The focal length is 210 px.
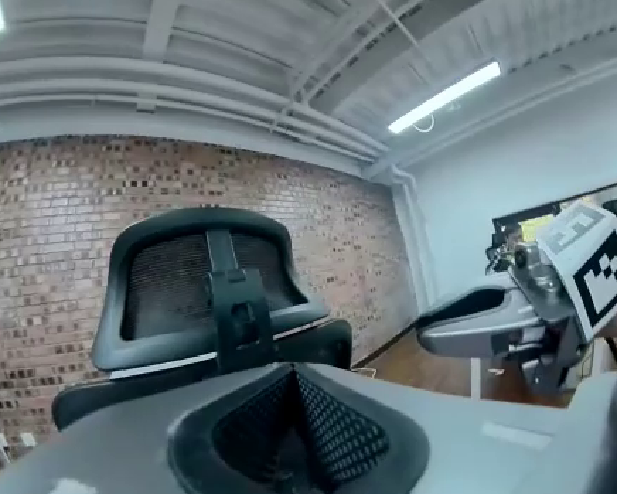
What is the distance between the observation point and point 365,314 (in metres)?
2.381

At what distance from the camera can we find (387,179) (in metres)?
3.308

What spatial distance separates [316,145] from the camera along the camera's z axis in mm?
2543

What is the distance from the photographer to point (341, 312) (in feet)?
7.021

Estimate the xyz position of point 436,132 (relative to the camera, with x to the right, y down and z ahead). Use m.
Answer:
(1.614, -1.455, 2.338)

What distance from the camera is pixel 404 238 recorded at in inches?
137.57

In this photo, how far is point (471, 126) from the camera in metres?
2.094

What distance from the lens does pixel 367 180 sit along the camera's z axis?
10.309ft

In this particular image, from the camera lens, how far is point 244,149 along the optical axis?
6.092 ft

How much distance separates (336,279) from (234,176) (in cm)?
140.3

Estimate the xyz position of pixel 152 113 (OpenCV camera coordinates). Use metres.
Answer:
(-1.253, -1.122, 1.350)

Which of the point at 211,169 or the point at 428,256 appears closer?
the point at 211,169

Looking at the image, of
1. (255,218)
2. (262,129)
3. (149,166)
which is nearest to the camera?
(255,218)

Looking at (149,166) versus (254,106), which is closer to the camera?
(149,166)

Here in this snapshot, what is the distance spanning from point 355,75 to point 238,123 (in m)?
1.211

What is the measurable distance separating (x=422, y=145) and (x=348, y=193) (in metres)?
1.156

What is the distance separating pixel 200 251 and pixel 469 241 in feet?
10.932

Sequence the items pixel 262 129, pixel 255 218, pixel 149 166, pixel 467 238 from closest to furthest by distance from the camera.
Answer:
1. pixel 255 218
2. pixel 149 166
3. pixel 262 129
4. pixel 467 238

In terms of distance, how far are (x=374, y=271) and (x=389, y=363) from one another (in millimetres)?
1132

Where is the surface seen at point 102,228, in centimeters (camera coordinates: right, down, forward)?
(-128.9, -14.1, 101.1)

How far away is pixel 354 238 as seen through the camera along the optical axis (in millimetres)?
2575

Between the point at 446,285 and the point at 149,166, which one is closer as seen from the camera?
the point at 149,166

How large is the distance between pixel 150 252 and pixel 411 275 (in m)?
3.710
